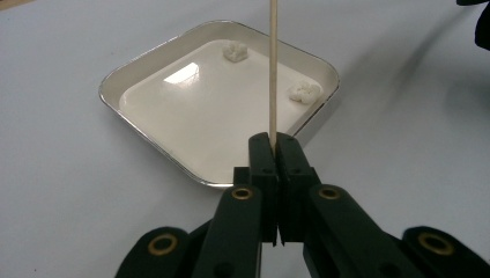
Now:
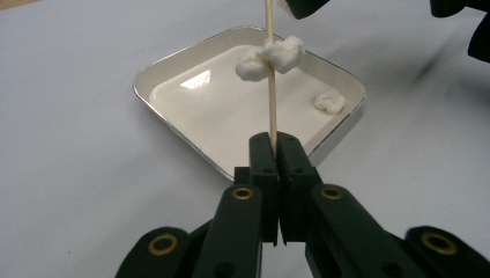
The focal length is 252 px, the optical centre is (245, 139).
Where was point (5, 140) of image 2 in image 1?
out of view
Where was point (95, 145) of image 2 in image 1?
[65, 156]
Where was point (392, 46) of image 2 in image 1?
[370, 29]
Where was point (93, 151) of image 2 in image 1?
[62, 163]
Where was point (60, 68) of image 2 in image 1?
[27, 79]
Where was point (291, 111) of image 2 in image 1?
[266, 105]
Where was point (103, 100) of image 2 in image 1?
[72, 108]
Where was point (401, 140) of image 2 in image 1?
[378, 126]
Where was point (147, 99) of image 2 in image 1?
[116, 105]
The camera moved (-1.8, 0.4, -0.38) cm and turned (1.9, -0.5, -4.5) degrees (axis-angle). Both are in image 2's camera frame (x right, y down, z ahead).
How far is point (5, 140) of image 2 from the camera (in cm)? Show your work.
Match in image 1: out of view, so can't triangulate
Estimated depth ≈ 17.7 cm
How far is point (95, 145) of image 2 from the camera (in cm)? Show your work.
Match in image 1: (65, 156)
Lens distortion: small
Without the rotation = (65, 156) rotated by (-1.9, 0.5, 4.5) degrees = (67, 150)
Shift in x = 67 - 95 = -28 px
Pixels from centre = 67 - 245 = -178 px
Depth = (focal length × move right - pixels from centre × move ahead) / shift = (252 × (-1.8) - (-178) × (-0.38)) / (-28) = (-453.6 - 67.64) / (-28) = -521.24 / (-28) = 18.6 cm
